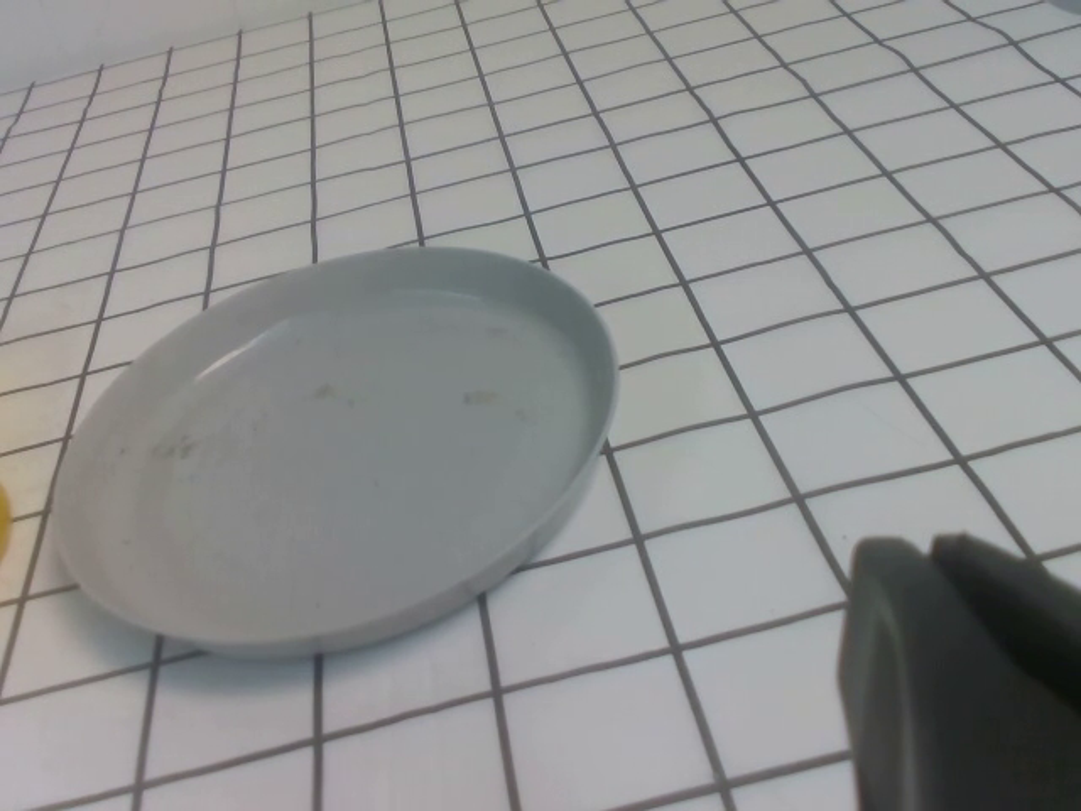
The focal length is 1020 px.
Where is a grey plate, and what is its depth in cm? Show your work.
Pixel: (336, 457)
Edge pixels: (57, 548), (615, 363)
Apparent size = sqrt((615 - 57)**2 + (548 - 363)**2) = 588 px
Physical size ~ 18.7 cm
Distance = focal length * physical size / apparent size = 1020 * 18.7 / 588 = 32.4 cm
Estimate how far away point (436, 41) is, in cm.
62.1
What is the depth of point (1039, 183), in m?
0.402
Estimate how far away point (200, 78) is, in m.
0.645
